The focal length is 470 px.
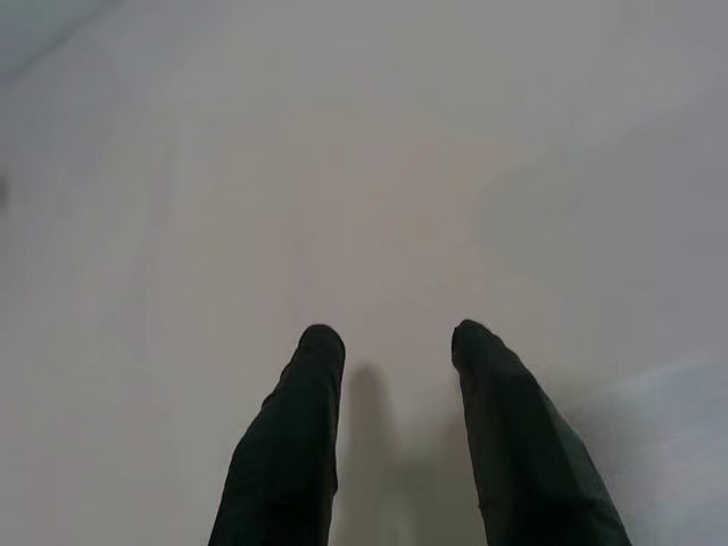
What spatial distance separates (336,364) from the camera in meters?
0.092

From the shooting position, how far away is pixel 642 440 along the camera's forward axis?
10.6 centimetres

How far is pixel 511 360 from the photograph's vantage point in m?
0.085

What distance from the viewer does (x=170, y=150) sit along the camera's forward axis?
0.342 metres

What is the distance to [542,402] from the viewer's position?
73 millimetres

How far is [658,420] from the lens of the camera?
0.107 m

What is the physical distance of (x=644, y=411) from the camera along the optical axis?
0.356 feet

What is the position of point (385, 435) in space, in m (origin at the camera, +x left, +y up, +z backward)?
(-0.004, -0.047, -0.131)

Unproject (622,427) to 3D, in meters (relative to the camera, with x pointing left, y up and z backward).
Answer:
(-0.059, -0.037, -0.109)

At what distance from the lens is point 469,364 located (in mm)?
89

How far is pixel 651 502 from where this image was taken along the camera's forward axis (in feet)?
0.330

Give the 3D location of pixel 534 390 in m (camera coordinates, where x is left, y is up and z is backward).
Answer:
(-0.027, -0.020, -0.076)
